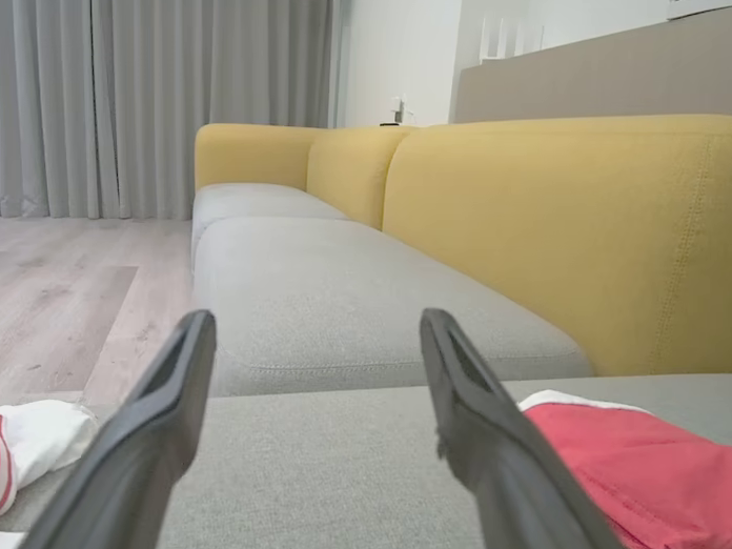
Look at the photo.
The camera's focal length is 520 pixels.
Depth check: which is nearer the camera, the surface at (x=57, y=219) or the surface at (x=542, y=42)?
the surface at (x=542, y=42)
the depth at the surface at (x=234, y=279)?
approximately 0.93 metres
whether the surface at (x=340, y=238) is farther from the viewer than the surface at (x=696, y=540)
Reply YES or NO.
YES
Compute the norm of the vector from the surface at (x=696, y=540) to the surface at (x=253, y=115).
approximately 3.68 metres
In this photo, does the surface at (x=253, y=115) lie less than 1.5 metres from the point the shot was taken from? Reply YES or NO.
NO
